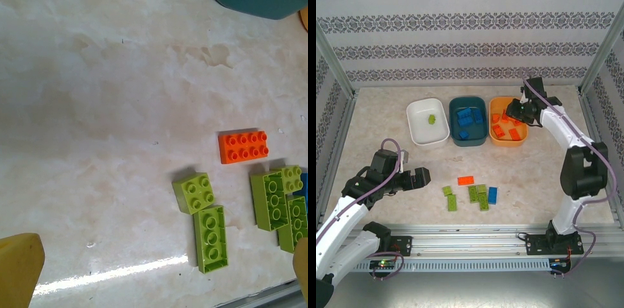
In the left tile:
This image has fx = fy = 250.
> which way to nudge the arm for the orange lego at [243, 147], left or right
Right.
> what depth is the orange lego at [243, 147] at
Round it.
Roughly 28 cm.
